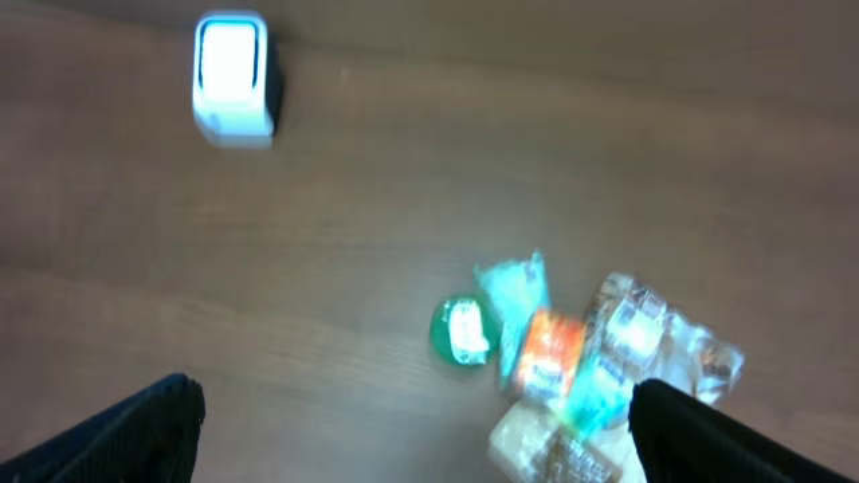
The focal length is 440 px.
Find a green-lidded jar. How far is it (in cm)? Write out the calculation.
Location: (463, 328)
Endpoints: (465, 294), (465, 365)
Size in pixels = 365 − 294 = 71 px
True size ≈ 6.6 cm
Depth = focal length × true size ÷ size in pixels = 440 × 6.6 ÷ 71 = 40.9 cm
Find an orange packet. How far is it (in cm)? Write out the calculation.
Location: (553, 344)
Endpoints: (537, 398), (562, 316)
Size in pixels = √((562 − 537)² + (398 − 316)²) = 86 px
True size ≈ 8.0 cm
Depth = focal length × true size ÷ size in pixels = 440 × 8.0 ÷ 86 = 40.9 cm
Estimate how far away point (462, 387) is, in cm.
45.8
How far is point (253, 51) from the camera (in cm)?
51.1
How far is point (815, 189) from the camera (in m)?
0.507
